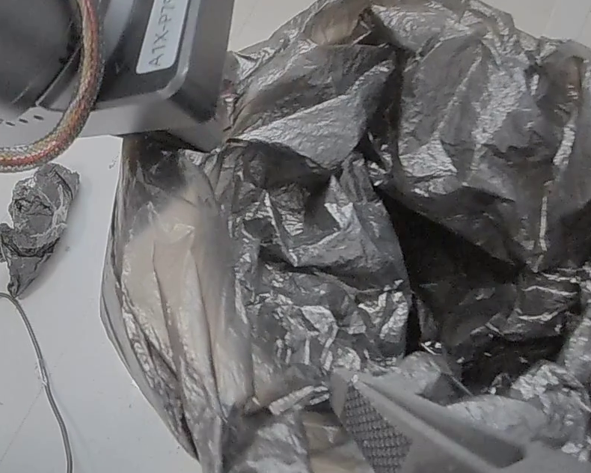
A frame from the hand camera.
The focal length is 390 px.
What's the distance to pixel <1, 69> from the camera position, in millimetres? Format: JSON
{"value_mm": 62}
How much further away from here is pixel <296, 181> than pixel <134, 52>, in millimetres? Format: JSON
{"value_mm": 104}
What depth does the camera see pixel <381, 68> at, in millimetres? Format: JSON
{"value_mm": 186}
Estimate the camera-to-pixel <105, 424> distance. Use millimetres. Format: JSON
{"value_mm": 367}
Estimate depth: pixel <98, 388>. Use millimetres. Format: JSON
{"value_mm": 380}
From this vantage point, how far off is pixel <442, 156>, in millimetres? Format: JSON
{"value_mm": 170}
